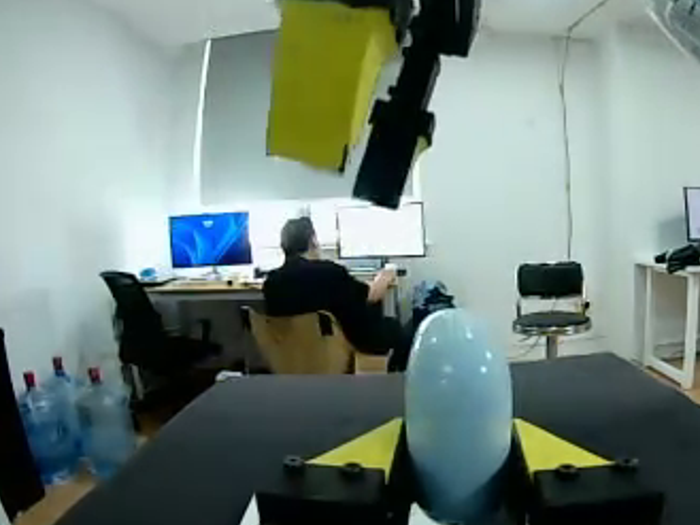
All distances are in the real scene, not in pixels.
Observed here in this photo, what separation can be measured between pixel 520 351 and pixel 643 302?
0.885 m

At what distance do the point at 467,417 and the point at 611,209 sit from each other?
305.6 centimetres

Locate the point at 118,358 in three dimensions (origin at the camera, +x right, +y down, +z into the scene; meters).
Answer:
(-1.475, 0.577, 2.488)

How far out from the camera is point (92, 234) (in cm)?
232.1

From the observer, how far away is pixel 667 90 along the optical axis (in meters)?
2.358

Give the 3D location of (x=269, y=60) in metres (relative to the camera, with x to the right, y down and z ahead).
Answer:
(-0.643, -1.426, 2.976)

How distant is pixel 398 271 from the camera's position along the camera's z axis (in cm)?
264.8

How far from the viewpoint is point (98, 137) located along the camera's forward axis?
2.339 m

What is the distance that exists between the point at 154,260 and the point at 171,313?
39.0cm

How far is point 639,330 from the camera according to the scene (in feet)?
7.925

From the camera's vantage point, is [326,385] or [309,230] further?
[309,230]

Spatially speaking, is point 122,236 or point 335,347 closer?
point 335,347

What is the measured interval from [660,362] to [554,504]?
290.6cm

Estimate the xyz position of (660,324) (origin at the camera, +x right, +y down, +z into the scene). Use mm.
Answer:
(1977, 420, 2371)

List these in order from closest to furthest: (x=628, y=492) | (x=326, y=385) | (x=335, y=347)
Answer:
(x=628, y=492) → (x=326, y=385) → (x=335, y=347)

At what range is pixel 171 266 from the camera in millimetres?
3056

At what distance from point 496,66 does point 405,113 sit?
300.9 cm

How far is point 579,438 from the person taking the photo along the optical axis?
39.5 centimetres

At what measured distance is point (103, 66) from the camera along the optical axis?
2.275 metres

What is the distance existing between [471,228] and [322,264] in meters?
1.303

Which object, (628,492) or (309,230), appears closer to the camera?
(628,492)

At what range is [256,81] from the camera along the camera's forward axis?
299.4 centimetres

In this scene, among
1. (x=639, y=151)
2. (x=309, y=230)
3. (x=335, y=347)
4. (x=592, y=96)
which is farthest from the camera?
(x=592, y=96)
